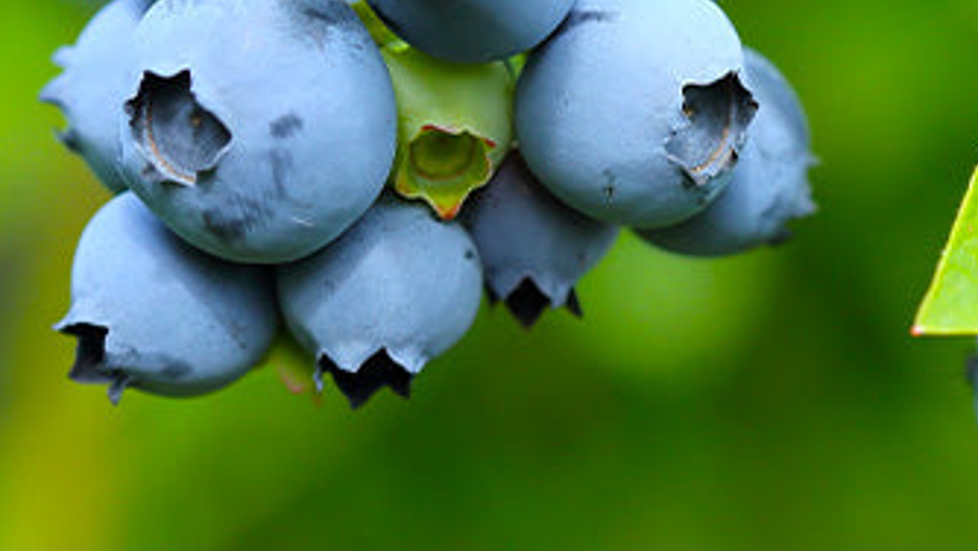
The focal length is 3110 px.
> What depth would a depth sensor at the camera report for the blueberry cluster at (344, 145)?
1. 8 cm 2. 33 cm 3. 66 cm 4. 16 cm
4
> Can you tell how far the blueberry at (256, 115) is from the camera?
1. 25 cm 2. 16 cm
2
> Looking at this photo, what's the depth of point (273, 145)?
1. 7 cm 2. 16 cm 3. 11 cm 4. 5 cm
2
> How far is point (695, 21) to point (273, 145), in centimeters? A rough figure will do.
2 cm.
